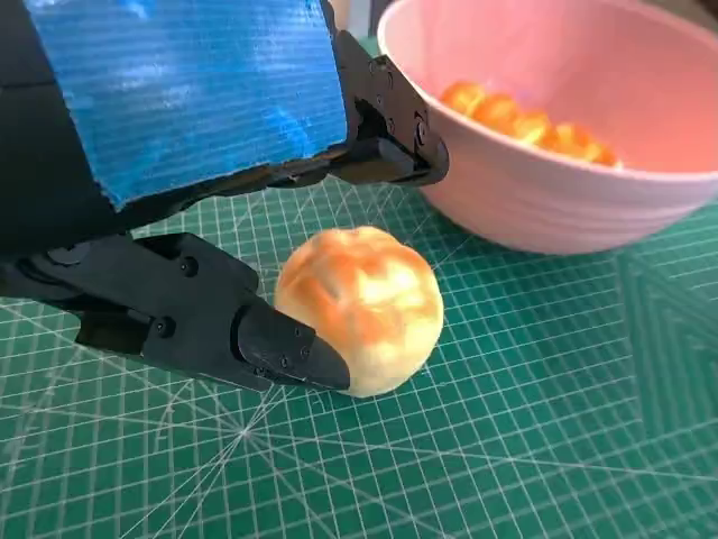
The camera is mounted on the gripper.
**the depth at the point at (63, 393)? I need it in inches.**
roughly 7.1 in

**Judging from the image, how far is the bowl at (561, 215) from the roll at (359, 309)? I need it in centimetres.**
roughly 9.2 cm

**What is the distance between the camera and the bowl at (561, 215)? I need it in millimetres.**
roughly 180 mm

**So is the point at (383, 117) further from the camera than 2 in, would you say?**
yes

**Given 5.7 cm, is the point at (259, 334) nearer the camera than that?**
no

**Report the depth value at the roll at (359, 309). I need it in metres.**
roughly 0.162 m

